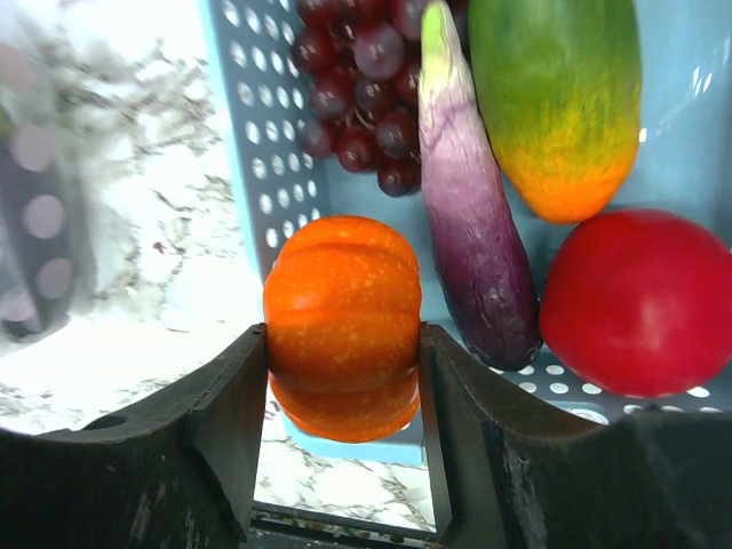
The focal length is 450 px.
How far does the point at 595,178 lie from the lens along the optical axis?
0.171m

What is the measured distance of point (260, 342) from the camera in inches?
5.17

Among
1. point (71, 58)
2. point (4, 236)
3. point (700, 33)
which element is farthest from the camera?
point (71, 58)

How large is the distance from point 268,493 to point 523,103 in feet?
1.085

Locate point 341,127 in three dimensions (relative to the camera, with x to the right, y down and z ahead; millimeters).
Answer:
(-13, -70, 209)

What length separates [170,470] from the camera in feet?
0.238

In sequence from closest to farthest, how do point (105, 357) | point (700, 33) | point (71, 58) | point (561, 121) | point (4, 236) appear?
1. point (561, 121)
2. point (700, 33)
3. point (4, 236)
4. point (71, 58)
5. point (105, 357)

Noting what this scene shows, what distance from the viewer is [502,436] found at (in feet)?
0.215

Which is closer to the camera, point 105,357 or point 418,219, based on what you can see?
point 418,219

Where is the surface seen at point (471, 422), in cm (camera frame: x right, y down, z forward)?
(1.9, 2.7, 8.4)

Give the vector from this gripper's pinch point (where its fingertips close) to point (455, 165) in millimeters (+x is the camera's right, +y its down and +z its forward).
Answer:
(40, -65, 30)

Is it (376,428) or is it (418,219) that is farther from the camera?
(418,219)

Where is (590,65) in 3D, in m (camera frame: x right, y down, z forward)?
(0.072, -0.069, 0.144)

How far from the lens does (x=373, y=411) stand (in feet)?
0.455

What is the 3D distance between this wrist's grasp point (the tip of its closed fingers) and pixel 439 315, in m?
0.122

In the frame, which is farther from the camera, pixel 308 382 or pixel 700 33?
pixel 700 33

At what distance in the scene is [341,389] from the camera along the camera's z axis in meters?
0.134

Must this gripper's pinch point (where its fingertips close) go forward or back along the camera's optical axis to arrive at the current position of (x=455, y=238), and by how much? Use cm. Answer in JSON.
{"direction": "forward", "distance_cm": 4.5}

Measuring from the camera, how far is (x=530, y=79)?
150 millimetres

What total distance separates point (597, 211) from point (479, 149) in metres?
0.058

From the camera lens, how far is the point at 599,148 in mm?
162

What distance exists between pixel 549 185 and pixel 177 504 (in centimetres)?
16.4

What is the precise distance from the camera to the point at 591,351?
18.0 centimetres

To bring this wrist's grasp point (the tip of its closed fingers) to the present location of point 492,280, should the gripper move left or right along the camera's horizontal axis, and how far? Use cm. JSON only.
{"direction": "right", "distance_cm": 6.1}

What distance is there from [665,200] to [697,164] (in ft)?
0.066

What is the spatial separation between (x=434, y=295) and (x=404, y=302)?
120 millimetres

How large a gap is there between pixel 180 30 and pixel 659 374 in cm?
29.3
